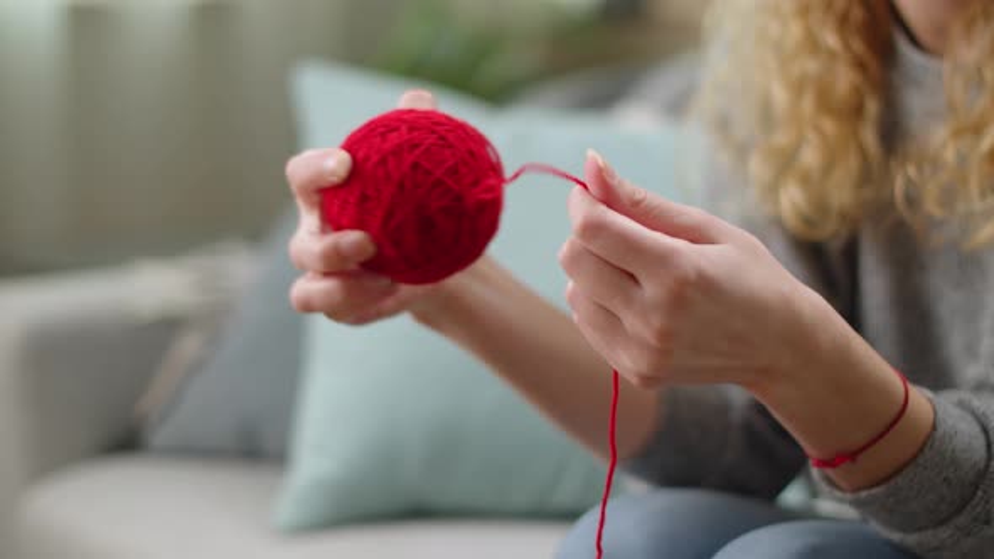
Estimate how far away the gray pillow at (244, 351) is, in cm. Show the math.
Opposite edges: (293, 208), (146, 446)
Physical size ≈ 32.2 cm
Size in pixels = √((293 - 146)² + (446 - 208)²) = 280 px
Focal length ≈ 1180 px
Depth = focal length × physical size / size in pixels = 1180 × 32.2 / 280 = 135.7 cm
